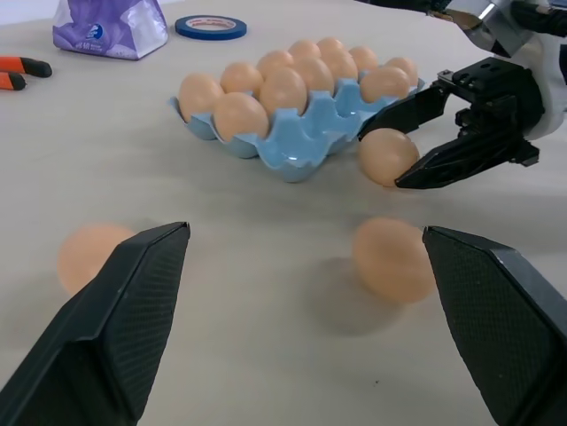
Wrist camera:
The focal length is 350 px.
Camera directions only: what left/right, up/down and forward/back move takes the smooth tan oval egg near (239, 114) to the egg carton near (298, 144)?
4.2 centimetres right; 1.9 centimetres down; 0.8 centimetres forward
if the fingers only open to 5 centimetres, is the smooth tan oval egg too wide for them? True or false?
False
